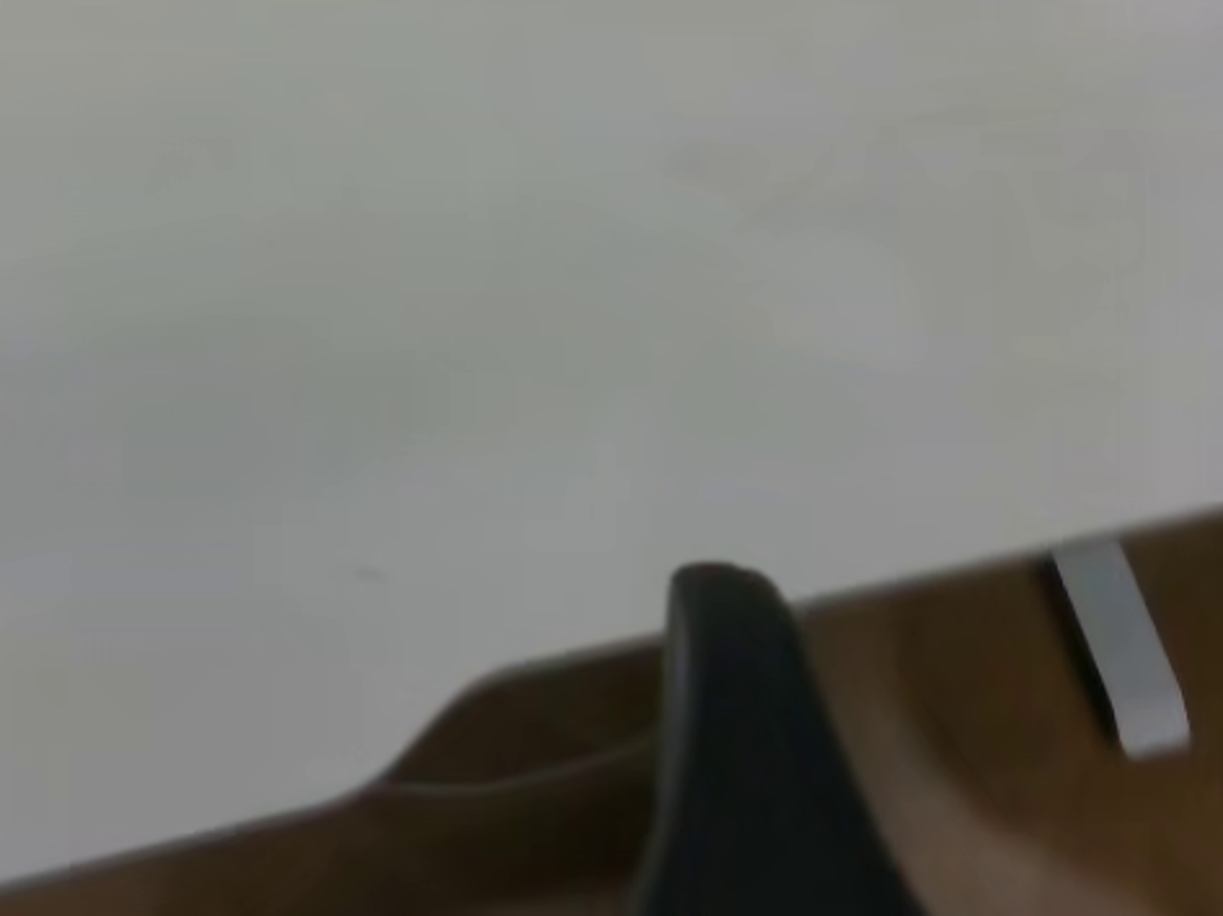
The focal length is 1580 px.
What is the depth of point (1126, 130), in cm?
56.5
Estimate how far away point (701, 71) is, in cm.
56.1
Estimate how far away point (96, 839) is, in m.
0.437
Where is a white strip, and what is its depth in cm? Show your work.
Position in the image: (1115, 648)
Edge pixels: (1091, 658), (1157, 634)
Apparent size = sqrt((1157 - 1091)^2 + (658 - 634)^2) = 70 px
Real size ≈ 5.7 cm
Depth = focal length * real size / apparent size = 1580 * 5.7 / 70 = 128.7 cm
